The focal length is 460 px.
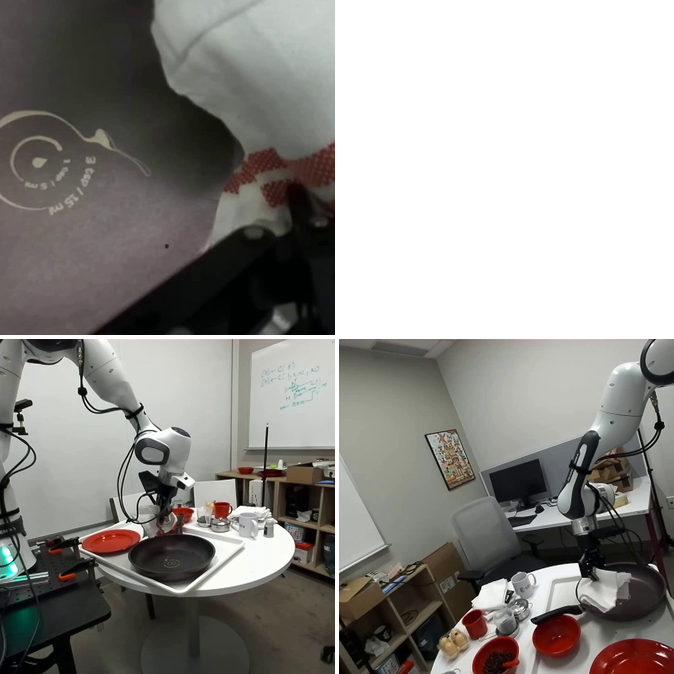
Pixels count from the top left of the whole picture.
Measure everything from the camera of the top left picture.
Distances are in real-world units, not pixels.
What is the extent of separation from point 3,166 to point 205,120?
117mm

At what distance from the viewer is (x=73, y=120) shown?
0.897 ft

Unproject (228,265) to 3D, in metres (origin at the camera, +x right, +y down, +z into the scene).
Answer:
(0.015, 0.024, 0.109)

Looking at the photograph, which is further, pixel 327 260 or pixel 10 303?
pixel 10 303

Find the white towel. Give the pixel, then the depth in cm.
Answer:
(269, 65), 12.2 cm

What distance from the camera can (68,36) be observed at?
26.3cm

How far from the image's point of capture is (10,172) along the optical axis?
0.903ft

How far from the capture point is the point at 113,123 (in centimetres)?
27.7

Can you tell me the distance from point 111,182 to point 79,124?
0.128 feet

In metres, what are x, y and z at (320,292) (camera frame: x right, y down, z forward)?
(0.030, 0.025, 0.088)

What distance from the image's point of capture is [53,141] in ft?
0.901

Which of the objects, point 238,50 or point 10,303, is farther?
point 10,303

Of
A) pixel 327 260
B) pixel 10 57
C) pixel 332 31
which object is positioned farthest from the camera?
pixel 10 57

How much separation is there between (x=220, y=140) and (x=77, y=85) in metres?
0.090

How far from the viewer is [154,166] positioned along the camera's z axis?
0.286 m

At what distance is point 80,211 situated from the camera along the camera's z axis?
0.286 m

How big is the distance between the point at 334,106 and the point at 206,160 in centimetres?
16.9

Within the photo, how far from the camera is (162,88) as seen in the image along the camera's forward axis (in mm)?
276
